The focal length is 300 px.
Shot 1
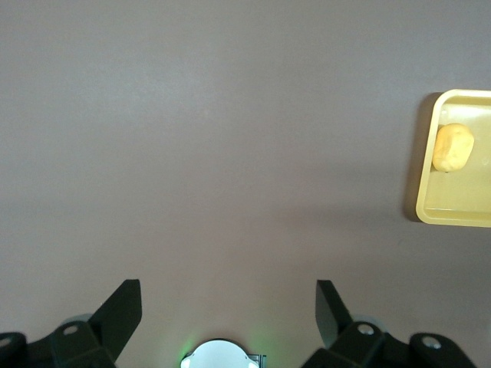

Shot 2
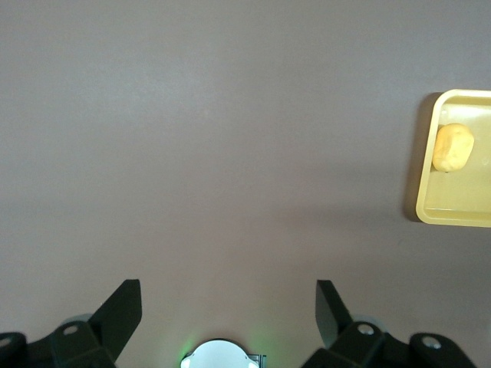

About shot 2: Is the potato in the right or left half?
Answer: right
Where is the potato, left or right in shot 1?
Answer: right
